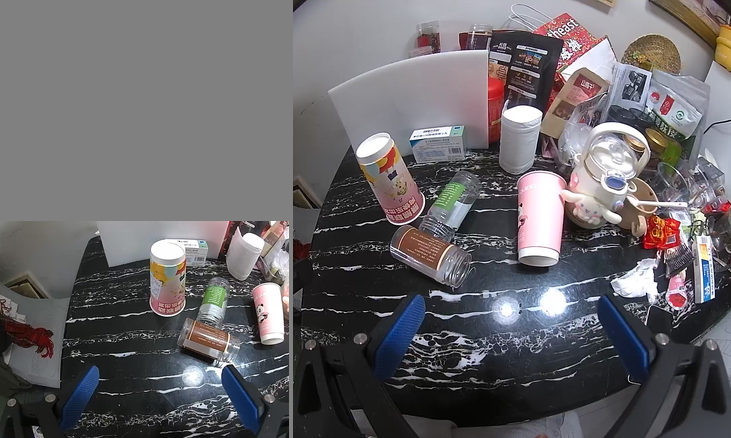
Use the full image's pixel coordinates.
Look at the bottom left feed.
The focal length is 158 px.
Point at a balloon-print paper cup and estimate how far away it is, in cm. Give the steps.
Position in the image: (167, 282)
Opposite edges: (150, 278), (185, 278)
Span in pixels = 185 − 150 = 35 px
True span ≈ 6.8 cm
Depth = focal length × true span ÷ span in pixels = 158 × 6.8 ÷ 35 = 30.7 cm
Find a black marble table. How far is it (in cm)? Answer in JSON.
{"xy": [138, 385], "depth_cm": 30.6}
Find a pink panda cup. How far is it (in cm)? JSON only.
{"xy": [267, 313], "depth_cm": 30.8}
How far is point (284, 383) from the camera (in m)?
0.283
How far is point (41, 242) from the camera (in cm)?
51.8
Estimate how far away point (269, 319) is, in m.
0.302
